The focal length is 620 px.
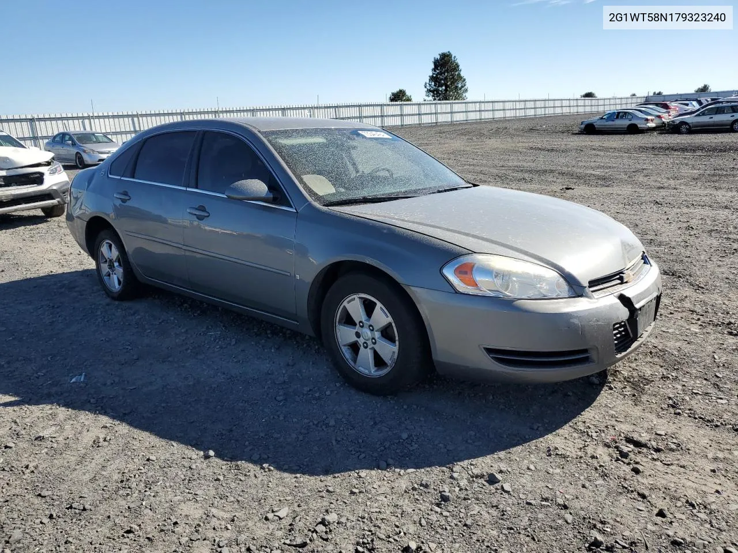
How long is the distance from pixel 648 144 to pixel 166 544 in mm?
24883

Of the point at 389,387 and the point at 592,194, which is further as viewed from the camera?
the point at 592,194

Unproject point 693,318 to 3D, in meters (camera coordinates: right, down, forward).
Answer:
(2.61, 0.34, 4.99)

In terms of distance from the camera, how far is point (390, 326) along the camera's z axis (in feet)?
12.1

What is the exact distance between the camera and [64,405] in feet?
12.8

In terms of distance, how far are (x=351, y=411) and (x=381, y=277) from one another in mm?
822

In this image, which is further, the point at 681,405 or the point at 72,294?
the point at 72,294

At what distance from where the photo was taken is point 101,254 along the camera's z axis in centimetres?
607

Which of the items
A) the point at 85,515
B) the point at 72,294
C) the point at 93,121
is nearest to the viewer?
the point at 85,515

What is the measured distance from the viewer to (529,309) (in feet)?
10.6

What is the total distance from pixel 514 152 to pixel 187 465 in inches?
818

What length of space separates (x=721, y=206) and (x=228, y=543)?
1012 cm

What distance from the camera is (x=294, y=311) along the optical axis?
418 centimetres

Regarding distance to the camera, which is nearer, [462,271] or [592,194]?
[462,271]

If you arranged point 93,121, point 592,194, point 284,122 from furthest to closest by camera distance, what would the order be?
point 93,121 → point 592,194 → point 284,122

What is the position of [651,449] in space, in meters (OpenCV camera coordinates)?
(1.46, 0.89, 3.20)

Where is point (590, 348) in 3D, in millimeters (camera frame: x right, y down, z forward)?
(1186, 385, 3326)

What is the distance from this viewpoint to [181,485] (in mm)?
3016

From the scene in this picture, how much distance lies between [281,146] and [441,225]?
1445mm

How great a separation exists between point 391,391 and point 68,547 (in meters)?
1.86

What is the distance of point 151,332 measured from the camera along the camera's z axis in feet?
16.9

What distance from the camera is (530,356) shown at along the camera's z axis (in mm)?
3332

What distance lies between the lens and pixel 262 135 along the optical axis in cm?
455
